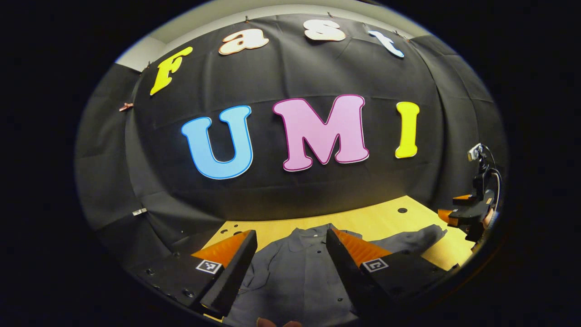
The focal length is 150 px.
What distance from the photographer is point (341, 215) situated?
26.43 inches

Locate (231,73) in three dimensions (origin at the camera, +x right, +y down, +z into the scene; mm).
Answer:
(-248, -432, 468)

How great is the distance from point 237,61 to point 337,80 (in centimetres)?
43.5

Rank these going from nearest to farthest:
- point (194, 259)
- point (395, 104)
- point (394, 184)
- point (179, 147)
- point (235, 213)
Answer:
1. point (194, 259)
2. point (395, 104)
3. point (179, 147)
4. point (394, 184)
5. point (235, 213)

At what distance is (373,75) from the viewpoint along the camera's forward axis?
1.469 ft

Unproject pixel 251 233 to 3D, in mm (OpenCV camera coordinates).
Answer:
(-42, 84, 135)

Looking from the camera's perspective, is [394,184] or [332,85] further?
[394,184]

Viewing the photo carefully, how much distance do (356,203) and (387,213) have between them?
182 millimetres

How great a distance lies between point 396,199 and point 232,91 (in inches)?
40.74

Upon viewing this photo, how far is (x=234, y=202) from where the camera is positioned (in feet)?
2.21

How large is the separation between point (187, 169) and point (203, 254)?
26.22 inches

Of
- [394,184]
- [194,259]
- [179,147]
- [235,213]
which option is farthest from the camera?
[235,213]

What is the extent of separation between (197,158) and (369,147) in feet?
2.46

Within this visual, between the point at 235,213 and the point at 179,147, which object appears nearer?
the point at 179,147

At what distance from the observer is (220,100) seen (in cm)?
50.2

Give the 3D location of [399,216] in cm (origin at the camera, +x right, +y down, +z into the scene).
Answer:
(53.3, 28.8, 51.8)

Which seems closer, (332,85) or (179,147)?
(332,85)

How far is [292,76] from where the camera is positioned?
0.48 metres

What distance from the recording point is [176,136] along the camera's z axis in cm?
52.6

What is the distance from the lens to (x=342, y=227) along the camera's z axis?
0.58 m

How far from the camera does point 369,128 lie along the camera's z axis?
52.2cm

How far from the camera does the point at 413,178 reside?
1.933ft

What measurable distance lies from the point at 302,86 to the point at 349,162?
39.2cm
